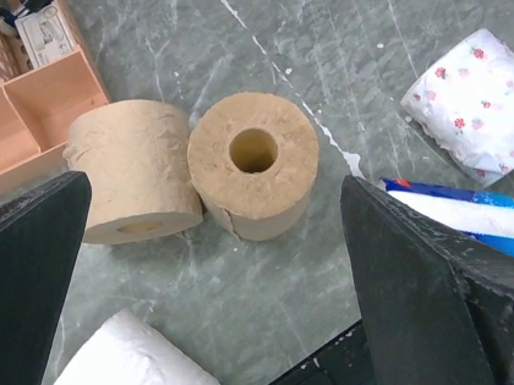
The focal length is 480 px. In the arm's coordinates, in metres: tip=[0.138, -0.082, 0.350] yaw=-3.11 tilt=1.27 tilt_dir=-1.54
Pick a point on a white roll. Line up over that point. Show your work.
White roll: at (129, 370)
Where the gripper would land: (247, 283)
Offset right in the image ~ -0.087 m
Offset up in the image ~ -0.071 m
Image right, in the arm's axes = (cos(yaw), sin(yaw)) = (cos(-3.11), sin(-3.11)) = (-1.000, -0.032)
Image up, in the arm's axes = (-sin(yaw), cos(yaw)) = (0.032, -1.000)
Move = offset right * image right + offset up * image up = -0.087 * (-1.000, -0.032) + (-0.071) * (0.032, -1.000) = (0.085, 0.074) m
Target = tip + move = (0.138, -0.082) + (0.085, 0.074) = (0.223, -0.008) m
Length of the move = sqrt(0.085**2 + 0.074**2) = 0.113 m
Lined up already (within 0.02 m)? 0.113 >= 0.02, so no
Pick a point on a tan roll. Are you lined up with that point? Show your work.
Tan roll: at (253, 144)
Where the gripper would land: (247, 283)
Offset right in the image ~ 0.009 m
Offset up in the image ~ 0.111 m
Image right, in the arm's axes = (cos(yaw), sin(yaw)) = (cos(-3.11), sin(-3.11)) = (-1.000, -0.032)
Image up, in the arm's axes = (-sin(yaw), cos(yaw)) = (0.032, -1.000)
Move = offset right * image right + offset up * image up = 0.009 * (-1.000, -0.032) + 0.111 * (0.032, -1.000) = (-0.005, -0.111) m
Target = tip + move = (0.138, -0.082) + (-0.005, -0.111) = (0.133, -0.193) m
Length of the move = sqrt((-0.005)**2 + (-0.111)**2) = 0.111 m
Lined up (within 0.02 m)? 0.111 >= 0.02, so no
